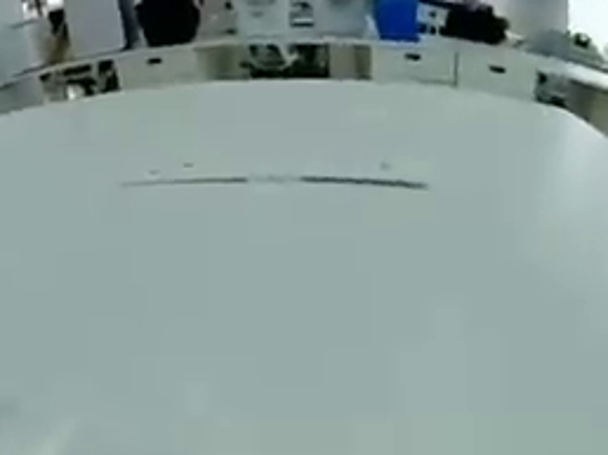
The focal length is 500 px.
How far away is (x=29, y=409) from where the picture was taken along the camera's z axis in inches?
8.18

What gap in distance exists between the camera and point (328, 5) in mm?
2568

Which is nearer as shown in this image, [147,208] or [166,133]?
[147,208]

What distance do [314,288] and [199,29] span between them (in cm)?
277.8

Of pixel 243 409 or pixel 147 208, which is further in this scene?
pixel 147 208

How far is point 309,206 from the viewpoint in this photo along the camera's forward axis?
16.51 inches

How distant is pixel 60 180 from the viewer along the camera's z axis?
522 mm

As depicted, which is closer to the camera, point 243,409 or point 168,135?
point 243,409

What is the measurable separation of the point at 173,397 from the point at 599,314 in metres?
0.279

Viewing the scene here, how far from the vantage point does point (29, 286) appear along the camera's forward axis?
0.315 metres

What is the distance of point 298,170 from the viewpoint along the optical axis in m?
0.500

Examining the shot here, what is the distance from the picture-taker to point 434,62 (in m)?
2.417

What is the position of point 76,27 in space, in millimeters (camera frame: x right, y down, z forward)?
(-1054, -1110, 2265)

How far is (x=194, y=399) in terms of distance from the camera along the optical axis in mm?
219

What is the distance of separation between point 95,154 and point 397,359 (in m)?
0.497

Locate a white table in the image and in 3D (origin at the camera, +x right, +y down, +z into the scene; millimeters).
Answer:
[552, 385], at (136, 71, 235)

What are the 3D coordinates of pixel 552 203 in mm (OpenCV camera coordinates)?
(251, -41, 464)

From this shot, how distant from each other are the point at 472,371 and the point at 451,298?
0.065 metres
